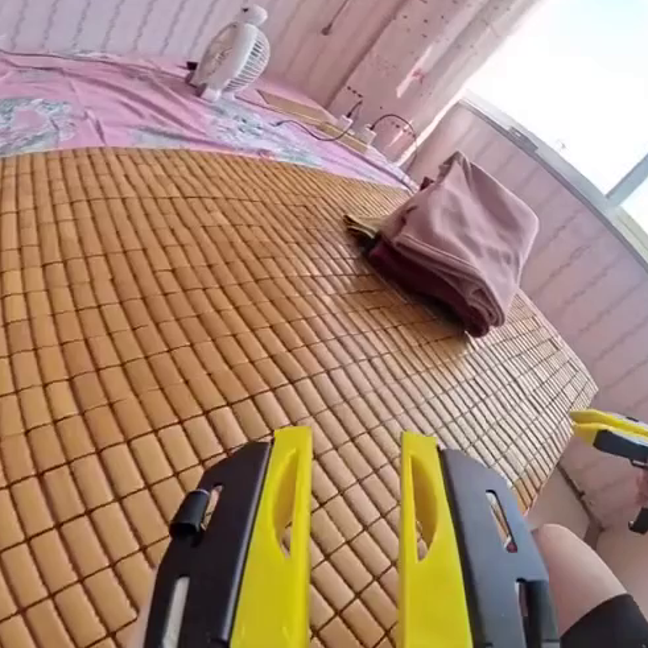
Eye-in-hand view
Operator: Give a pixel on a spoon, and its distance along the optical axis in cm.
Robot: I don't see a spoon.
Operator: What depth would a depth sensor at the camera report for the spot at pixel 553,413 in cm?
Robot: The camera is 61.2 cm from the spot at pixel 553,413.
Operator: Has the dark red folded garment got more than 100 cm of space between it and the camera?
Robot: no
